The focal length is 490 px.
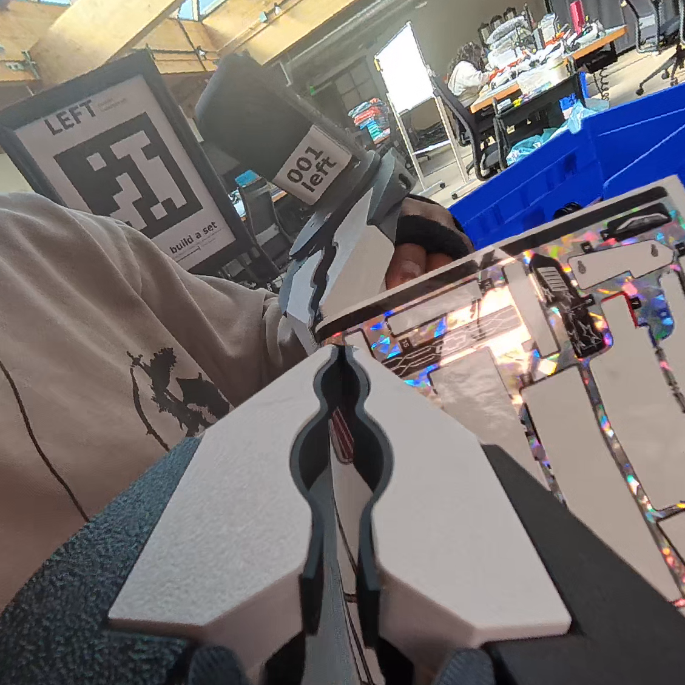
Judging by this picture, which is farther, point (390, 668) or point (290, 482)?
point (390, 668)

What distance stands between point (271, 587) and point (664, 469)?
131mm

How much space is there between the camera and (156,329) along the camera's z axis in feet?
1.301

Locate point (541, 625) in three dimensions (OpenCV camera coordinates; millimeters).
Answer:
(26, 37, 60)

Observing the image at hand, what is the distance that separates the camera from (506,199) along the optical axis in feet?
1.946

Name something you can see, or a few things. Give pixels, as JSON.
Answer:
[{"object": "narrow red-and-white sticker", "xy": [343, 432]}]

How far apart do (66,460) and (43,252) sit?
167mm

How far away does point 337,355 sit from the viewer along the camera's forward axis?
126mm

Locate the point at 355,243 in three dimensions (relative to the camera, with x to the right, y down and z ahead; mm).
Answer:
(5, -38, 201)

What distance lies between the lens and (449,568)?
6.8 cm

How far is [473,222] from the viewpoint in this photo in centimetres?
57.0

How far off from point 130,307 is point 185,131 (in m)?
0.515

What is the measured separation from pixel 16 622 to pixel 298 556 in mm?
37

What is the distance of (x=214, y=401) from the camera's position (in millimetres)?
399

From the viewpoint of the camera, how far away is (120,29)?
5231 mm

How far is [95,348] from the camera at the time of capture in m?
0.329
